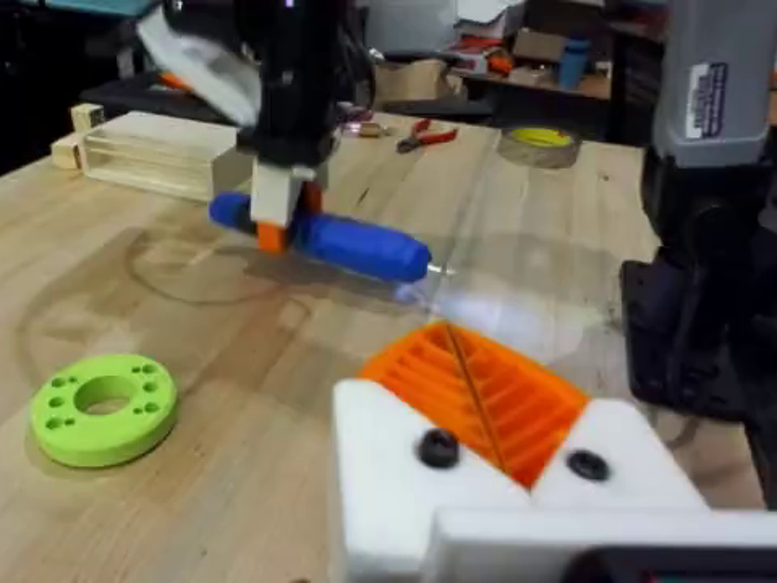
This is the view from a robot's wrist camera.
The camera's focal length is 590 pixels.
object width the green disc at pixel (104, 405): 3.4 inches
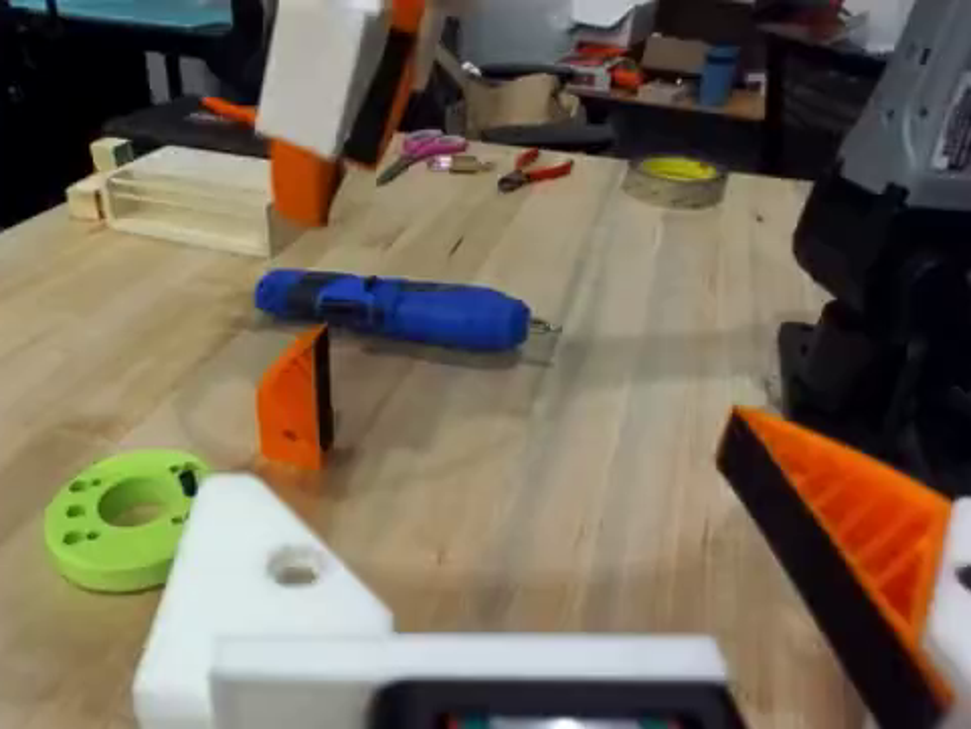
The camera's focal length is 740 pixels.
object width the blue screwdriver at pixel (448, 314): 1.7 inches
